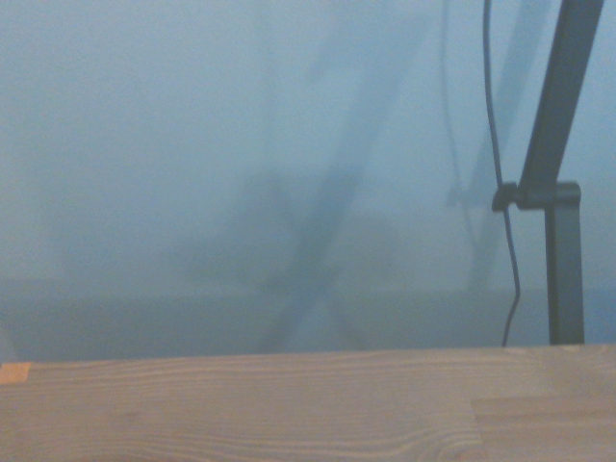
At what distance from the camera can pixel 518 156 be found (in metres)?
0.671

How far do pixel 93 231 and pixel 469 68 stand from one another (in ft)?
1.573

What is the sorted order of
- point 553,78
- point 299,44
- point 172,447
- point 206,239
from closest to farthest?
point 172,447, point 553,78, point 299,44, point 206,239

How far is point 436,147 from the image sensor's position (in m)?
0.656

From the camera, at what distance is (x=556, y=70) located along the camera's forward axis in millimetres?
458

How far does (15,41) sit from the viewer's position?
1.799 ft

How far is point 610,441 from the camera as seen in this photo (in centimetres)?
42.0

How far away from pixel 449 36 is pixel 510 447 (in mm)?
372

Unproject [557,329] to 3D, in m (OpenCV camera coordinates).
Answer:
(0.225, 0.082, 0.523)

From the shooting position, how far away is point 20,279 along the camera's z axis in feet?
2.589

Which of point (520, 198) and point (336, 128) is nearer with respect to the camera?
point (520, 198)

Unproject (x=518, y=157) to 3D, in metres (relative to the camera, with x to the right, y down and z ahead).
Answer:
(0.244, -0.092, 0.671)

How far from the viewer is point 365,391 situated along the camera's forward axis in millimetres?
432

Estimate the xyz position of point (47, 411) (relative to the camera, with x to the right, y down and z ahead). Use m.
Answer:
(-0.178, 0.120, 0.407)

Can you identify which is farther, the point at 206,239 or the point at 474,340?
the point at 474,340

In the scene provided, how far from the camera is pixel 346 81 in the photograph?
59.2 centimetres

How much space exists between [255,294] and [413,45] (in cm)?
41.5

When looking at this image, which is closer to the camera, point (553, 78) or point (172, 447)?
point (172, 447)

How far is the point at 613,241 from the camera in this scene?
0.801 meters

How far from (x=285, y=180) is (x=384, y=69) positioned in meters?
0.174

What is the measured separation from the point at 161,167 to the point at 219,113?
4.05 inches

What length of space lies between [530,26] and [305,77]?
21.9cm

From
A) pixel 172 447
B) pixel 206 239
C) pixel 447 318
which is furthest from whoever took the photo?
pixel 447 318
